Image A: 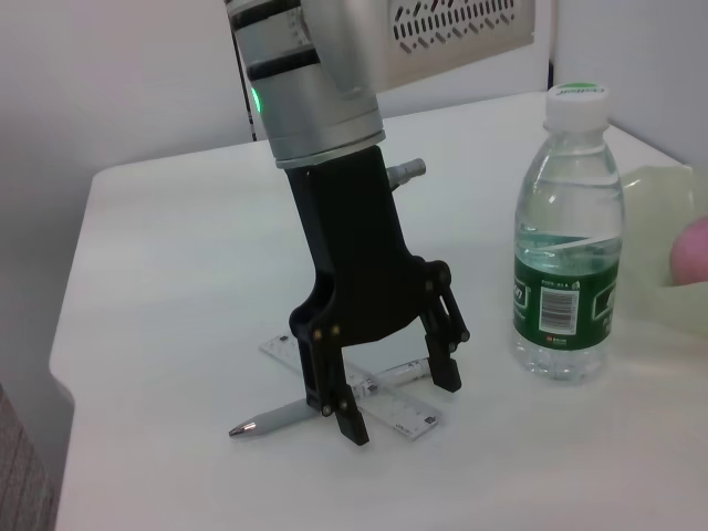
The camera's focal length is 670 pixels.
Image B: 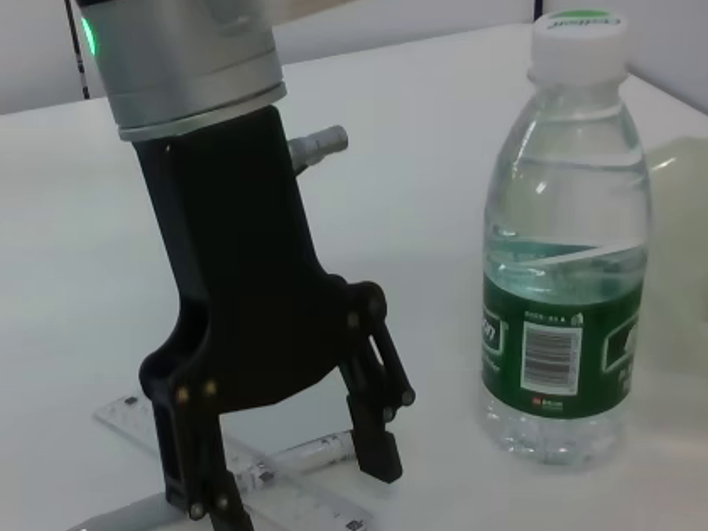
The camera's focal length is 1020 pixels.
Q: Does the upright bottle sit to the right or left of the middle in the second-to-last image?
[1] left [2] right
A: [2] right
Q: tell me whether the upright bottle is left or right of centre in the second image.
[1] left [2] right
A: [2] right
